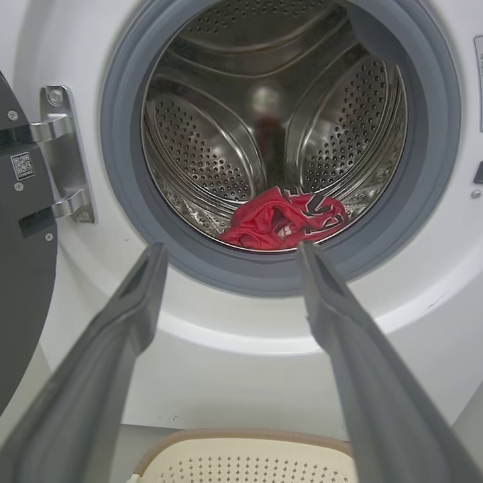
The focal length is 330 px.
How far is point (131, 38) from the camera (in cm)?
27.9
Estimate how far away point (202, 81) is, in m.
0.648
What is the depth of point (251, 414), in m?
0.510
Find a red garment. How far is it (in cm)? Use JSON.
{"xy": [287, 217], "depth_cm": 46.8}
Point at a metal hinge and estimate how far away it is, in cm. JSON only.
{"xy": [55, 129], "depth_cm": 30.2}
